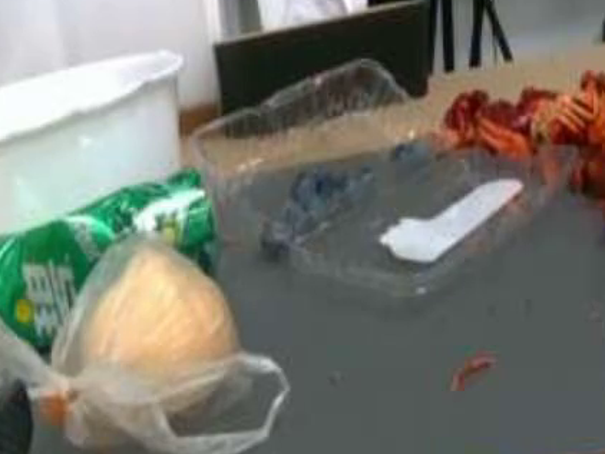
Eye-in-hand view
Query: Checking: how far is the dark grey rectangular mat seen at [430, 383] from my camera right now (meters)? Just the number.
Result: 0.330
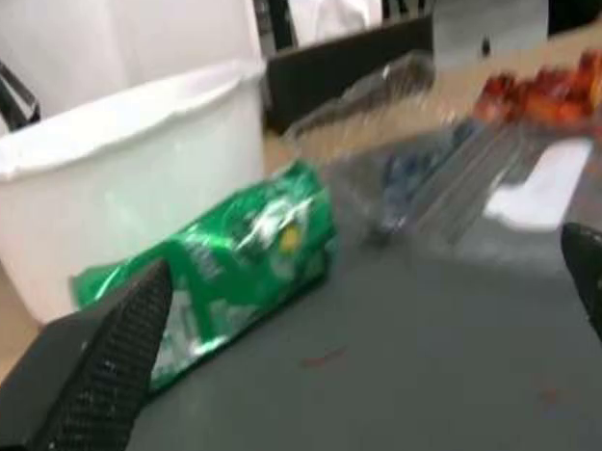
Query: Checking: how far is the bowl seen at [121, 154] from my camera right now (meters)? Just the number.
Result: 0.273
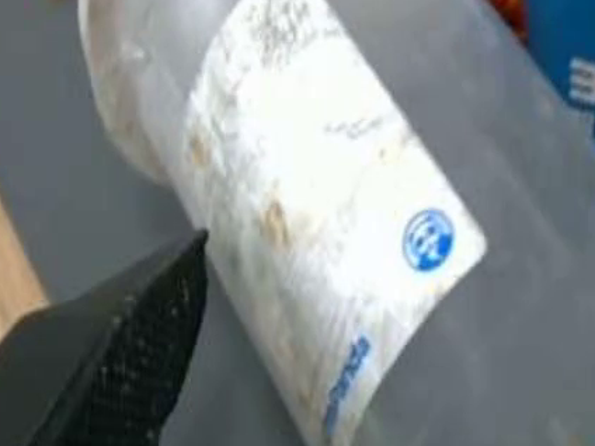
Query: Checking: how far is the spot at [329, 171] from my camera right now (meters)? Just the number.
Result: 0.108
